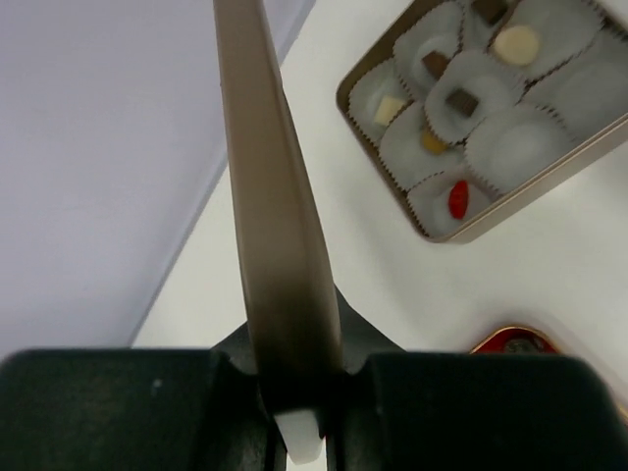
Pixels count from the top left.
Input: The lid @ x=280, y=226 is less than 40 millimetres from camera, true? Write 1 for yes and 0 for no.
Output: 0
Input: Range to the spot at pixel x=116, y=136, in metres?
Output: Roughly 0.469 metres from the viewpoint.
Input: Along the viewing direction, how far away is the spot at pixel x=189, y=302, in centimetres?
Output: Looks like 62.9 centimetres.
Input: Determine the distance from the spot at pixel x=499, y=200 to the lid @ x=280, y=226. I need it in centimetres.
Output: roughly 24.5 centimetres
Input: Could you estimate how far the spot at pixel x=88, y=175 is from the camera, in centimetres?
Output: That's 48.3 centimetres.
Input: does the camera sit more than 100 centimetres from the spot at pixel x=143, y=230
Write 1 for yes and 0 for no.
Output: 0
